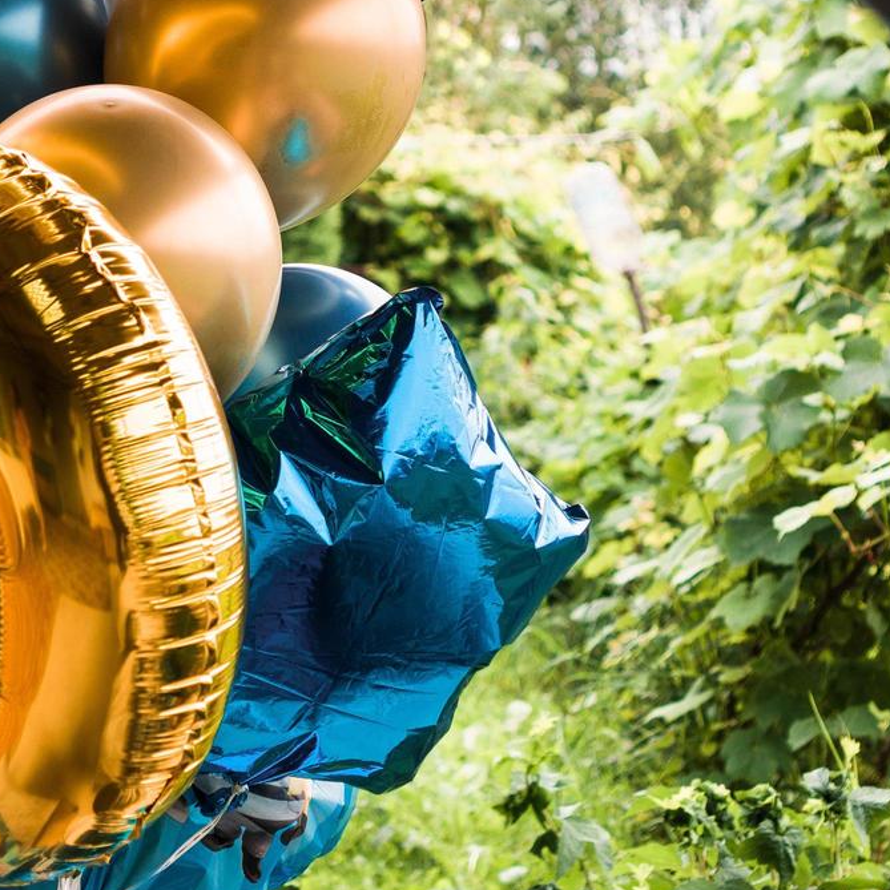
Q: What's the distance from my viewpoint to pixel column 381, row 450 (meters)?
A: I'd say 2.064 m.
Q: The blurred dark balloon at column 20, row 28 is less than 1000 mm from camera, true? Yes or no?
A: no
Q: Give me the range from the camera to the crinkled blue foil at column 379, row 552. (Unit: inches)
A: The camera is 80.2 in from the crinkled blue foil at column 379, row 552.
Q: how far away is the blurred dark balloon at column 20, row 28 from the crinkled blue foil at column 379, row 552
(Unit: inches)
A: Close to 22.1 in.
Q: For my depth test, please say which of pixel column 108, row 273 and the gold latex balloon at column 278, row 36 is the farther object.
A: I think the gold latex balloon at column 278, row 36.
